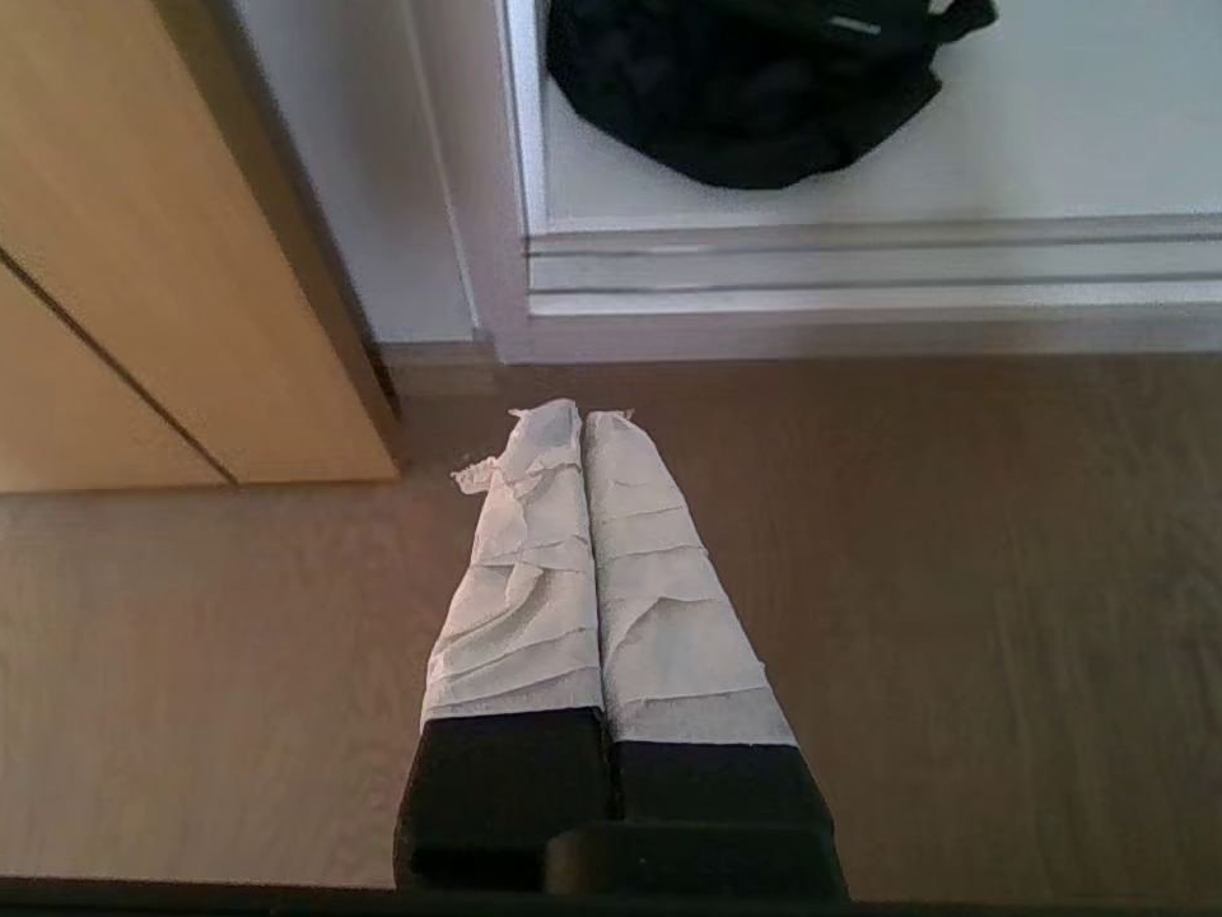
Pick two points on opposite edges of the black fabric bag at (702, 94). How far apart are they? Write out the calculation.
Actual span ≈ 33.8 cm
Endpoints: (567, 94), (934, 94)
Span in the image = 934 − 567 = 367 px
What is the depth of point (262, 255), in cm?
45.8
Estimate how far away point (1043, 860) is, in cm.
59.1
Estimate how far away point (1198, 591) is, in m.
0.658
